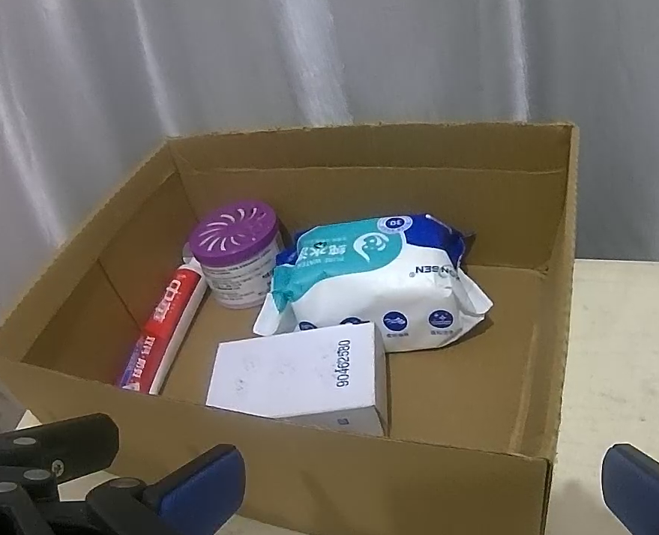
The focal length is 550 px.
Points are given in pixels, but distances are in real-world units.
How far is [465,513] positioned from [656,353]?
177mm

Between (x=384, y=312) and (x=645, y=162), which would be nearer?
(x=384, y=312)

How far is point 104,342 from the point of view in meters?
0.362

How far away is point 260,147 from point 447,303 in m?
0.172

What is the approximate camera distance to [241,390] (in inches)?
11.56

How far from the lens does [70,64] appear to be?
52.7cm

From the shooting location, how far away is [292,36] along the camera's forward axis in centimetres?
49.5

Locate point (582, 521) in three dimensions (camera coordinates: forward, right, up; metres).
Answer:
(0.225, 0.114, -0.117)

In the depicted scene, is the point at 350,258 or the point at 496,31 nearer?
the point at 350,258

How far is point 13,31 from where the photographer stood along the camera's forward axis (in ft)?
1.578

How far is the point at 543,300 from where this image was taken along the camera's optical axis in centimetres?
33.2

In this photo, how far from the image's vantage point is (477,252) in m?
0.373

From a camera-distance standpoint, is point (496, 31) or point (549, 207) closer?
point (549, 207)

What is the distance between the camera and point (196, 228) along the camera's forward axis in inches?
16.24

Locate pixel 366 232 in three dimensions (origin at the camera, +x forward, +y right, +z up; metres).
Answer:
(0.336, 0.021, 0.021)

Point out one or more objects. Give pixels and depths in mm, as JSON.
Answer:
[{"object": "purple-lidded air freshener tub", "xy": [239, 251], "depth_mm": 376}, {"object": "open cardboard box", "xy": [355, 472], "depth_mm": 189}, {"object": "small white carton", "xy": [299, 375], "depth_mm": 291}, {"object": "red toothpaste tube", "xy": [164, 330], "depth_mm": 383}]

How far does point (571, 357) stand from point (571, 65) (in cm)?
25.1

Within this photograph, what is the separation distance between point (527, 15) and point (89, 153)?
46.5 cm
